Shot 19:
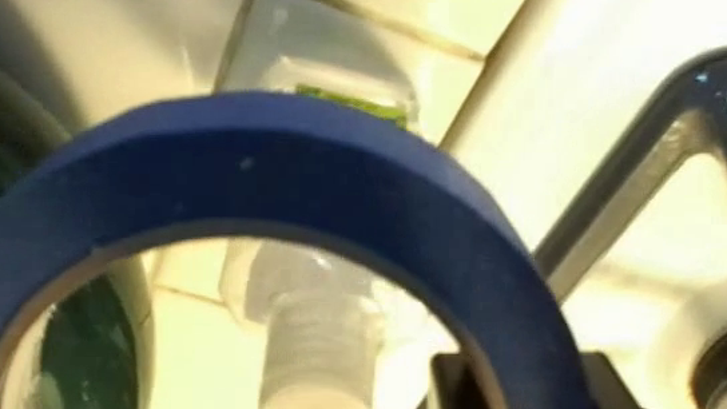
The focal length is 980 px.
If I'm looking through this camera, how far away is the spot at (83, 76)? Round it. 25 centimetres.
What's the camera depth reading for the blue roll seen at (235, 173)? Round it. Close to 12 centimetres.
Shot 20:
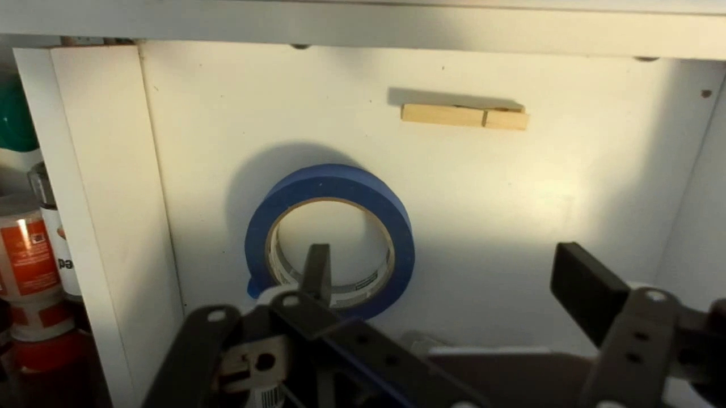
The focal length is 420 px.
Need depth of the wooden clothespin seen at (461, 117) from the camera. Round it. Roughly 24 centimetres from the viewpoint.
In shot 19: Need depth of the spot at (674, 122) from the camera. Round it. The camera is 25 centimetres from the spot at (674, 122).
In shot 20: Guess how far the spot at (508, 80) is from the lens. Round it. Maybe 24 centimetres.
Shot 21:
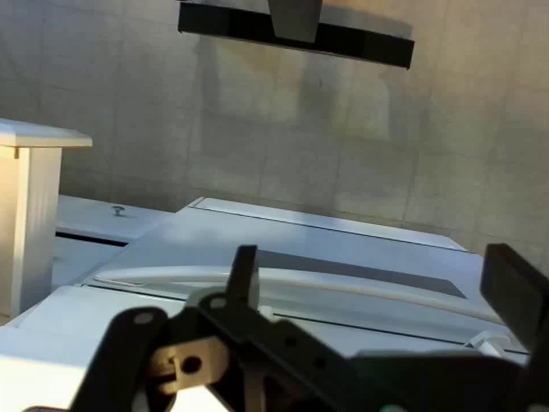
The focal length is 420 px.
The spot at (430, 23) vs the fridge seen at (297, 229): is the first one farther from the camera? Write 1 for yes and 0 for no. 1
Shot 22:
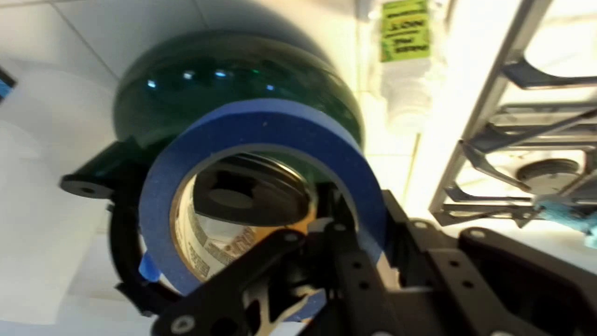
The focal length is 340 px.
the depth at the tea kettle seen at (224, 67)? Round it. About 22 centimetres from the camera.
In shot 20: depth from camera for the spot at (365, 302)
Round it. Roughly 27 centimetres from the viewpoint.
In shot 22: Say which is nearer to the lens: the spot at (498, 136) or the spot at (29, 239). The spot at (29, 239) is the nearer one.
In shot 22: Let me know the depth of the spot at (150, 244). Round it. Maybe 15 centimetres.
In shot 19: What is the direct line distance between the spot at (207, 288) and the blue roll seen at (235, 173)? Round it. approx 19 centimetres
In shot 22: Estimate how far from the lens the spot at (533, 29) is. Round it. It's about 25 centimetres away.
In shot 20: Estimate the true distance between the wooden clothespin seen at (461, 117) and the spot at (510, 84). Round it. About 3 centimetres, straight-line.
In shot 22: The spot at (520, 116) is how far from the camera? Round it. Roughly 35 centimetres.
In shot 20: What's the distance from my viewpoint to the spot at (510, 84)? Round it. It's 24 centimetres away.
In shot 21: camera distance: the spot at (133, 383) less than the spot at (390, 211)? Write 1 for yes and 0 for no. 1
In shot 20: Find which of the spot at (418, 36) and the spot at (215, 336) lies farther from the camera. I'd go with the spot at (418, 36).
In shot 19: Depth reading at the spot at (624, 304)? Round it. Around 34 centimetres.
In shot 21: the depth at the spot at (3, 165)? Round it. Estimated at 54 centimetres.
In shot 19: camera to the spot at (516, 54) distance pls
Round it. Somewhere near 24 centimetres.
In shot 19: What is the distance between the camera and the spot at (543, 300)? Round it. Its depth is about 13 centimetres.
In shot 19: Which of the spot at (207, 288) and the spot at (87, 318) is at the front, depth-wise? The closer one is the spot at (87, 318).
